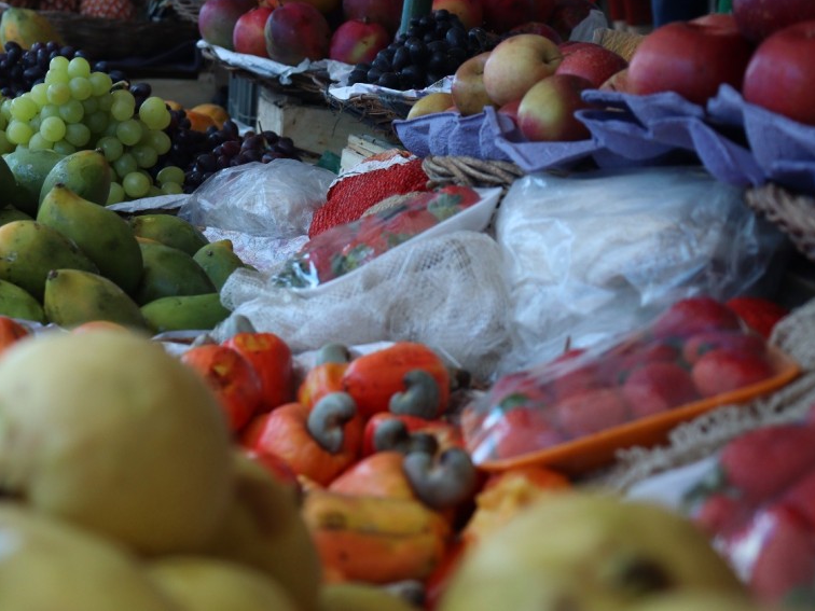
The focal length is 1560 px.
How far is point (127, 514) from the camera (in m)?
0.55
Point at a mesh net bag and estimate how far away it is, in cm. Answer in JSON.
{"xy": [396, 302], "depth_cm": 98.9}
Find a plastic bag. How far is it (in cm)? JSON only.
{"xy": [623, 390], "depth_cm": 76.2}
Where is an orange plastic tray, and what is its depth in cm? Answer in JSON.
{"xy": [641, 427], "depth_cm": 74.0}
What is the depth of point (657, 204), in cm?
91.8
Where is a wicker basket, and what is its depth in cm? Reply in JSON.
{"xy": [86, 30], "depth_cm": 209.7}
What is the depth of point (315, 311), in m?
1.01
